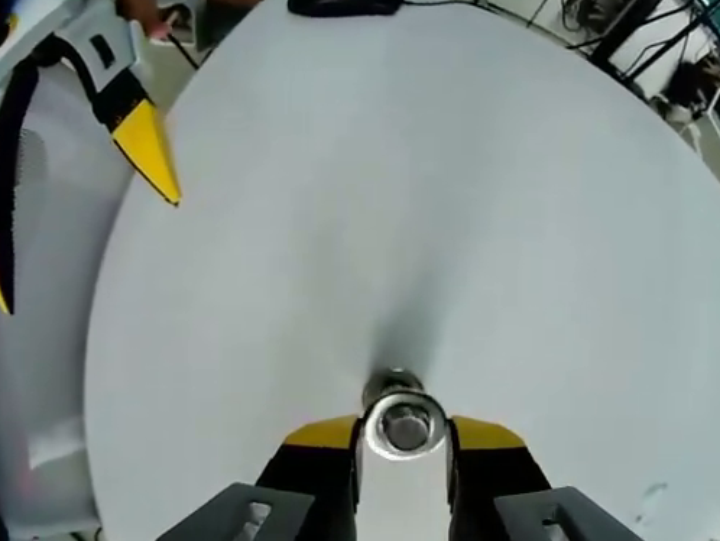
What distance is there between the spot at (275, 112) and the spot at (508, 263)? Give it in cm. Straight line: 20.2 centimetres.
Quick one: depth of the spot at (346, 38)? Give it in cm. About 21.7 centimetres.
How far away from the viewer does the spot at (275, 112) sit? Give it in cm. Roughly 20.6 centimetres from the viewpoint.
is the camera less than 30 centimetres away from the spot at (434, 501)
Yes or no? yes
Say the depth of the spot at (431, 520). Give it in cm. 16.2 centimetres.
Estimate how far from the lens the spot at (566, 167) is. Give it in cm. Approximately 19.6 centimetres.
